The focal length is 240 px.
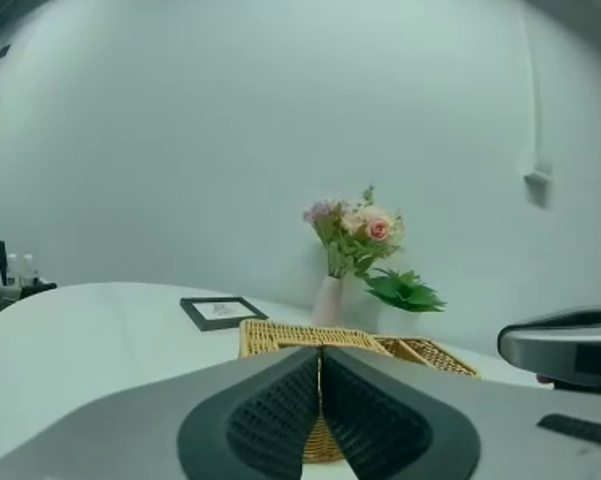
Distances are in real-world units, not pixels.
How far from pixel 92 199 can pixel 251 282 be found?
0.721 metres

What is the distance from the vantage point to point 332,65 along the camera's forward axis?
65.1cm

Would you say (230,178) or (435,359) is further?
(230,178)

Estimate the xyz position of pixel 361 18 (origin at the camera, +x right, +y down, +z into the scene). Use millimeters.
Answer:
(192, -747, 629)

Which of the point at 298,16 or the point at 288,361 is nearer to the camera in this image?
the point at 288,361

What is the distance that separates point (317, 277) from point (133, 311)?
0.452 meters

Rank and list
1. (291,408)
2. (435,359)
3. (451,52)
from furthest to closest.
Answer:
(451,52)
(435,359)
(291,408)

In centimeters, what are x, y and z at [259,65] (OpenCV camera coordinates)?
(-14.2, -56.3, 68.5)

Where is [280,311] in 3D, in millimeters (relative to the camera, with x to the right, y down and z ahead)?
(-52, 181, 611)

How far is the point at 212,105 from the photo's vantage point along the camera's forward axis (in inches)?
28.02

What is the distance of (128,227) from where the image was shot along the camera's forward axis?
76.9 centimetres

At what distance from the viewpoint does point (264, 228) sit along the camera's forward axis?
697 mm

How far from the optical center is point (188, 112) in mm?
725

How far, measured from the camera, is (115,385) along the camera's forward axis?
227 mm

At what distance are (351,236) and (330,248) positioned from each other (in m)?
0.071

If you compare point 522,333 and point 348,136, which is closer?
point 522,333

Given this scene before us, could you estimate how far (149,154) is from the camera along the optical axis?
0.751 meters

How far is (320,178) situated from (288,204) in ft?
0.383

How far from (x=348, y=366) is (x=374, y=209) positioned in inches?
18.51

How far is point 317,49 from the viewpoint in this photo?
25.81 inches

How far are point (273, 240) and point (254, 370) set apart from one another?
616mm

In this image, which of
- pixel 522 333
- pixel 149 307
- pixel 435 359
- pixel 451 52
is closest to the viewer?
pixel 522 333

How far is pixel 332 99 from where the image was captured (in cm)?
65.6
